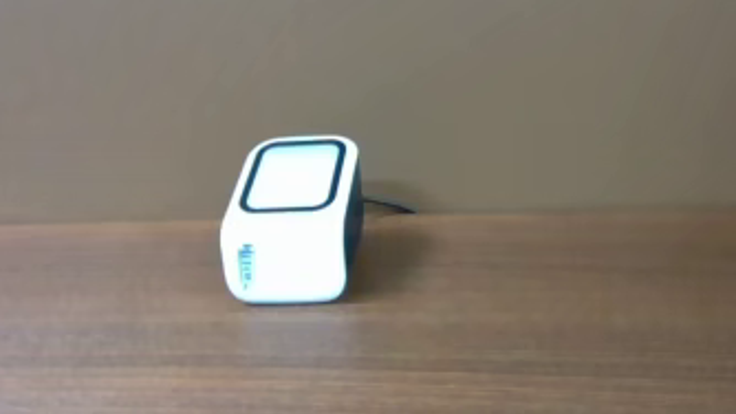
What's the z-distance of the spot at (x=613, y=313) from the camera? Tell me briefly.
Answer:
It's about 45 centimeters away.
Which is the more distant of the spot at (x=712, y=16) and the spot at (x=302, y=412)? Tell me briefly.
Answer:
That's the spot at (x=712, y=16).
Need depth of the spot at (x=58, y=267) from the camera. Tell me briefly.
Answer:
That's 63 centimeters.
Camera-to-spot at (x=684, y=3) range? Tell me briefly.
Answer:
The camera is 53 centimeters from the spot at (x=684, y=3).
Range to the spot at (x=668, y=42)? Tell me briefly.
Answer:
I'd say 54 centimeters.
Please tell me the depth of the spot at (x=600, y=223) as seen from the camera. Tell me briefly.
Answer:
That's 58 centimeters.
